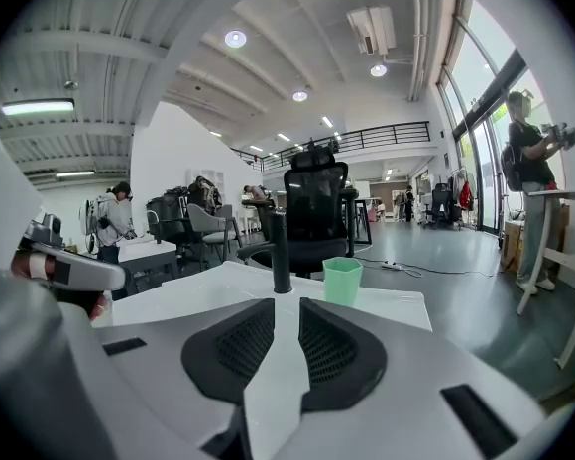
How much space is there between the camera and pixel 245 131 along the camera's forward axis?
253.63 inches

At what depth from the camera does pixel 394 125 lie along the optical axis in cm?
381.4

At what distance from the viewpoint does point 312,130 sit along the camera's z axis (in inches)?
222.89

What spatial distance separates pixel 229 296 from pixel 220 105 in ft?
25.029

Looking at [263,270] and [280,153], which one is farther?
[280,153]

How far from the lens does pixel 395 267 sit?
1.322 metres

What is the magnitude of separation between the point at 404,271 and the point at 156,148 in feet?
13.946

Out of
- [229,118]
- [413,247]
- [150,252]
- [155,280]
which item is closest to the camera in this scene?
[150,252]

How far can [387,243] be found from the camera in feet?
7.541

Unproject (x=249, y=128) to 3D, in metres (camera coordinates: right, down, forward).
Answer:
(-1.862, -4.935, 6.320)

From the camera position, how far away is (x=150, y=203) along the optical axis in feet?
5.995

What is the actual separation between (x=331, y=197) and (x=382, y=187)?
535.5 cm

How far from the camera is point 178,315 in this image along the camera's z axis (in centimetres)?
24.6

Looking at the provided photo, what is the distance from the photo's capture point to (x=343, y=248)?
752 millimetres

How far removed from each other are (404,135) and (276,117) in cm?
527.0

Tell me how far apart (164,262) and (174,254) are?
0.307ft

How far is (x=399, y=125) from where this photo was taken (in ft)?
12.262

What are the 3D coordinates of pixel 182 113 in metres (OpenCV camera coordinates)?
(-2.464, -2.718, 2.538)

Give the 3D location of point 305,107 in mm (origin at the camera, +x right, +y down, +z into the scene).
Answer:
(770, -5117, 5182)

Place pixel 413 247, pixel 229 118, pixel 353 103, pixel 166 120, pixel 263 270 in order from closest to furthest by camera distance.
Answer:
pixel 263 270 < pixel 413 247 < pixel 166 120 < pixel 353 103 < pixel 229 118

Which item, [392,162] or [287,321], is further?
[392,162]

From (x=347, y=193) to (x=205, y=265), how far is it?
5.889 ft

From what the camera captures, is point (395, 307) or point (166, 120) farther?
point (166, 120)
